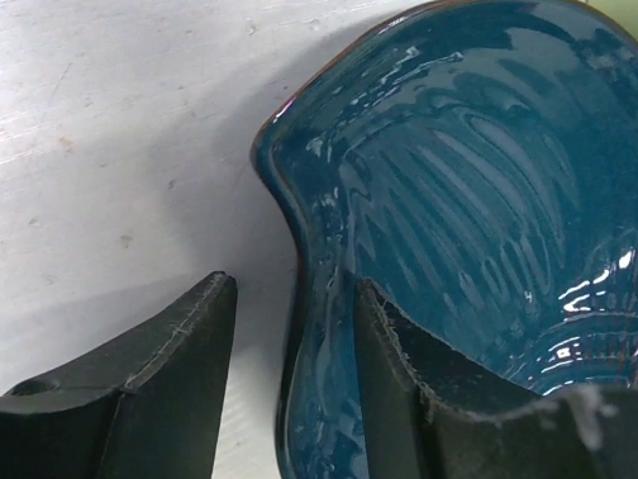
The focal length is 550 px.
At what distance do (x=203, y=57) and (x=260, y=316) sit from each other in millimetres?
75

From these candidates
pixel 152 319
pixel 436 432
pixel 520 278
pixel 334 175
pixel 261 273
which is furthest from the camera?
pixel 520 278

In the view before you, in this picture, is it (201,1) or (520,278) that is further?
(520,278)

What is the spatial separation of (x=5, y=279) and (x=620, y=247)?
0.619ft

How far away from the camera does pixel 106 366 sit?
0.270 feet

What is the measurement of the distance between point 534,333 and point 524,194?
52 mm

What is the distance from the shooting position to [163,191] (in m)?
0.136

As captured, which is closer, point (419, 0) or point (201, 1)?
point (201, 1)

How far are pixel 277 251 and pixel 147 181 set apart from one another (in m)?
0.042

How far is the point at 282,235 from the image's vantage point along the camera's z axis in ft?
0.513

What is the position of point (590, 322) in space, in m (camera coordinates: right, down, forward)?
(0.098, 0.030, 0.199)

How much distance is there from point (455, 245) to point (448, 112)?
41 mm

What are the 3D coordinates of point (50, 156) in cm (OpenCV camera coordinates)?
(-6.1, -1.9, 12.1)

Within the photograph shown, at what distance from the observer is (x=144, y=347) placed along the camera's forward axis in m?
0.091

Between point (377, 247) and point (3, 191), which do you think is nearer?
point (3, 191)

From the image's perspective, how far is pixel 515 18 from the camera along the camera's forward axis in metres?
0.135

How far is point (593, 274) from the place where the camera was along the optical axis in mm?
192

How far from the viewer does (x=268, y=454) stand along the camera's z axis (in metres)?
0.184

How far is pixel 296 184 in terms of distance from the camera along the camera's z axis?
4.93 inches

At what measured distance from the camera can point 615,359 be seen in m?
0.209

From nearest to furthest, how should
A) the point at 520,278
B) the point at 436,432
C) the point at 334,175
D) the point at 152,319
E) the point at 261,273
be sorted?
1. the point at 436,432
2. the point at 152,319
3. the point at 334,175
4. the point at 261,273
5. the point at 520,278

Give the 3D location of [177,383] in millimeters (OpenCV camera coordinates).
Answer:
(-23, 23, 89)

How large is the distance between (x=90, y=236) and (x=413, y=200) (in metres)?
0.086
